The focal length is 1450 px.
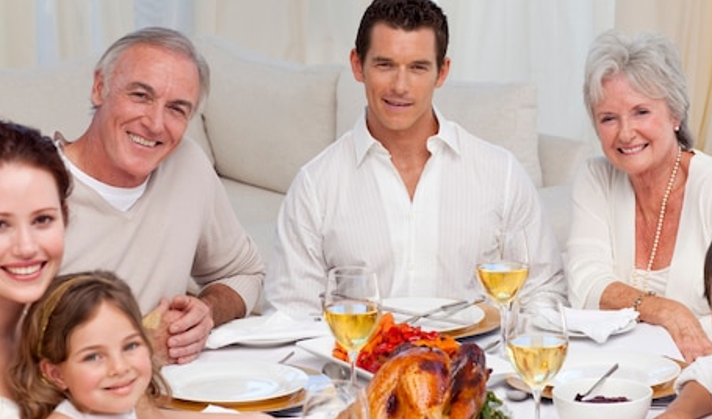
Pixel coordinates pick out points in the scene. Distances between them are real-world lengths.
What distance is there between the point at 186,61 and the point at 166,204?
11.2 inches

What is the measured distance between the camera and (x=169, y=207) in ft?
9.30

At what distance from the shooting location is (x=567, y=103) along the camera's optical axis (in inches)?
256

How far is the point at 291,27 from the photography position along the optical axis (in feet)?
23.1

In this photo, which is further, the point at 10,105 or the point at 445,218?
the point at 10,105

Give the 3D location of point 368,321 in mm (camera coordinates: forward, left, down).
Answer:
(1999, -17, 155)

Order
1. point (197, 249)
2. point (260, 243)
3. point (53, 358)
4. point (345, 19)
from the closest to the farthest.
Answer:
1. point (53, 358)
2. point (197, 249)
3. point (260, 243)
4. point (345, 19)

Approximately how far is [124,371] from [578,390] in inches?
25.7

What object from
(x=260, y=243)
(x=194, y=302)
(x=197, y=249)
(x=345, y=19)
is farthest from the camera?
(x=345, y=19)

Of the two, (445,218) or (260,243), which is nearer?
(445,218)

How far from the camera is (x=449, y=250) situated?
120 inches

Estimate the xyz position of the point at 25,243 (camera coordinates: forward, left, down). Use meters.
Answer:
(1.77, 0.40, 0.04)

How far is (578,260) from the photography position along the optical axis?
2.92 metres

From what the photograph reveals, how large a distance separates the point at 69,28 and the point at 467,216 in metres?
3.95

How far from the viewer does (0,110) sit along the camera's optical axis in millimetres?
4782

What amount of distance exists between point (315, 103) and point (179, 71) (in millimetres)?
2201

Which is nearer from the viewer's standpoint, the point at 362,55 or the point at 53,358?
the point at 53,358

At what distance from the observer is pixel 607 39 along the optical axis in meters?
2.91

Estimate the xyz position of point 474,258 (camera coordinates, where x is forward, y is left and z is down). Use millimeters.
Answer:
(3063, -252, 105)

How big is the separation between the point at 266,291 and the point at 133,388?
1.28 m

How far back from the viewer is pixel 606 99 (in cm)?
289

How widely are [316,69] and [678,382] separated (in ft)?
10.1

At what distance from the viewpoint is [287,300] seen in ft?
9.78
